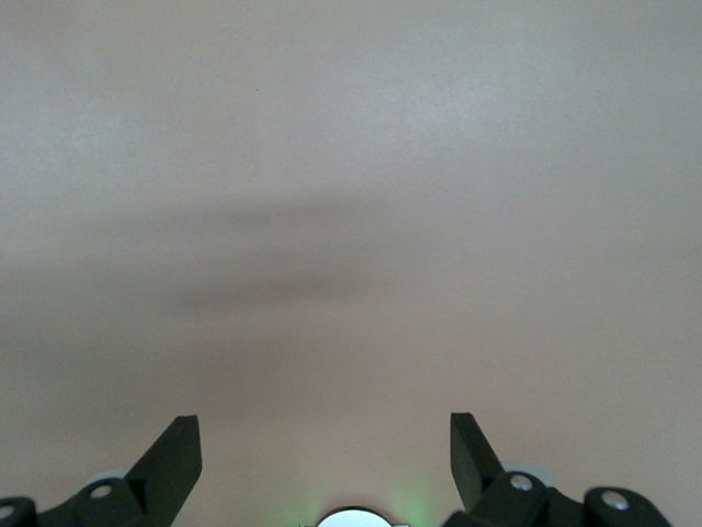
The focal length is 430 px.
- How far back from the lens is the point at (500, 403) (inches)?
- Around 25.9in.
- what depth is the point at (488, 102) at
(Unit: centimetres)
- Estimated at 54.1cm.
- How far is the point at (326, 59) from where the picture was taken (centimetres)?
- Close to 53.5cm.
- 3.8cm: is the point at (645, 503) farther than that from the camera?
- yes
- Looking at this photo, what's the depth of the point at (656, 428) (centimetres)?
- About 66.0cm.
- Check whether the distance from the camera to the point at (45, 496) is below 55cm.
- no
